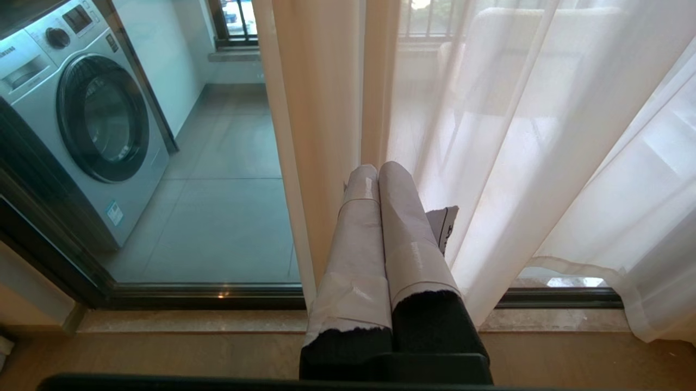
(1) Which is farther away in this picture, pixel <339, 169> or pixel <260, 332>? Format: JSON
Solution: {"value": "pixel <260, 332>"}
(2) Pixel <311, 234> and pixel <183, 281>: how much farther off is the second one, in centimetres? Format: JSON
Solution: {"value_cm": 58.7}
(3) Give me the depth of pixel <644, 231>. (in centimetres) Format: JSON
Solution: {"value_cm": 106.0}
